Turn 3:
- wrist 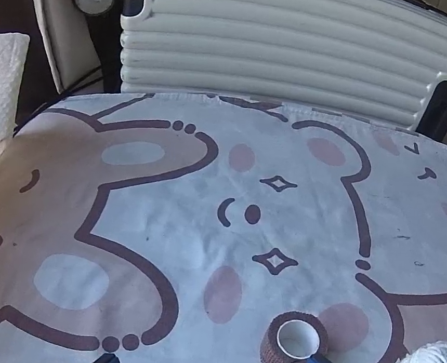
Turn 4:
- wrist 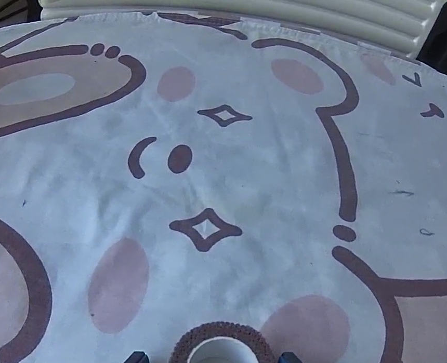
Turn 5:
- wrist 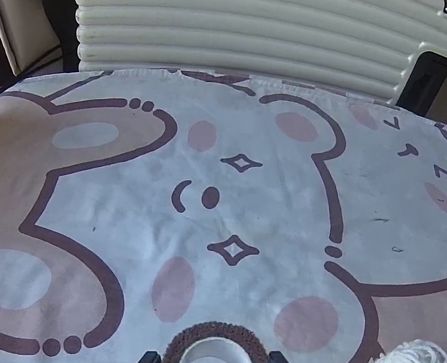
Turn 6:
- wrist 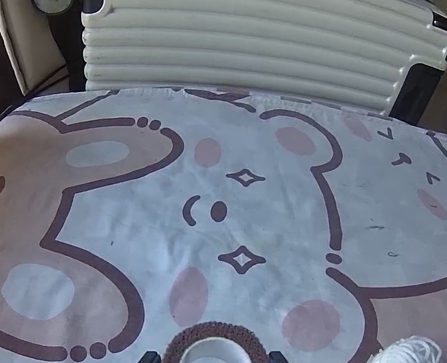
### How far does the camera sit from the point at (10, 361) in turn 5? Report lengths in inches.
8.0

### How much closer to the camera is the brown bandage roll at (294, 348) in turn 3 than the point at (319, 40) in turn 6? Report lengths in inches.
8.8

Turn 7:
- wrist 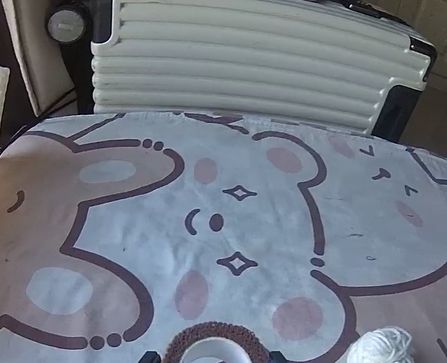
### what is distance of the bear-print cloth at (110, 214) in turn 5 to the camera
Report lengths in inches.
11.8

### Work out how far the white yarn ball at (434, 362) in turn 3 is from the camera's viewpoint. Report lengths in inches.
8.2

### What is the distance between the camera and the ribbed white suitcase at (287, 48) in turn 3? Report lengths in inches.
18.4

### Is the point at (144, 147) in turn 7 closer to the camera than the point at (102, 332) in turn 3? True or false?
false

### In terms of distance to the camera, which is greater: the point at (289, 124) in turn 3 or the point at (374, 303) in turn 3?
point at (289, 124) in turn 3

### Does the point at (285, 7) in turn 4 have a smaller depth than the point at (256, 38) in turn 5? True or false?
true

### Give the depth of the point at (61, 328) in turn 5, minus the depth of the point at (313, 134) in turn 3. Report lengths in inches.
-9.8

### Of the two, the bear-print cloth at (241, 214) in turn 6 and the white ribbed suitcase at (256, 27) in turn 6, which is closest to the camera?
bear-print cloth

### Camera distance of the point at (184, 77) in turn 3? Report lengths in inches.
19.5

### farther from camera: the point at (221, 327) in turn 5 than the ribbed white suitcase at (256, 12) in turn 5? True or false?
false

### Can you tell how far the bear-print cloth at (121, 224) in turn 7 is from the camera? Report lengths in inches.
15.0

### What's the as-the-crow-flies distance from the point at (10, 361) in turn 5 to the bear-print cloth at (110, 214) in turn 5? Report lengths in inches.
5.4

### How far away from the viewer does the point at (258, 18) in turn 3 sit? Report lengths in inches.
17.4

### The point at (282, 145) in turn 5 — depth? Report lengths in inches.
15.5

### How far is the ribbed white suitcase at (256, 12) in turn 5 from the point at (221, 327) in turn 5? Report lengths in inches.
15.1

